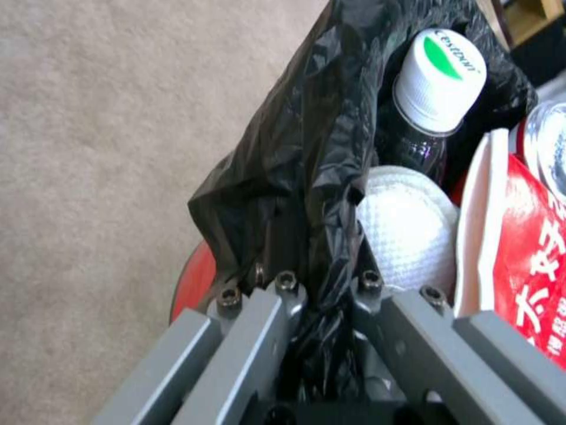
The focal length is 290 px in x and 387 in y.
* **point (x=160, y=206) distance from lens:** 51.4 centimeters.
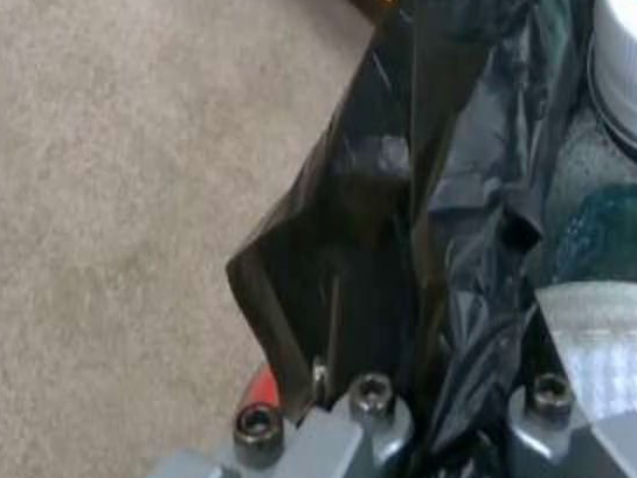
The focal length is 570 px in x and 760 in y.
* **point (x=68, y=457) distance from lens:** 55.2 centimeters.
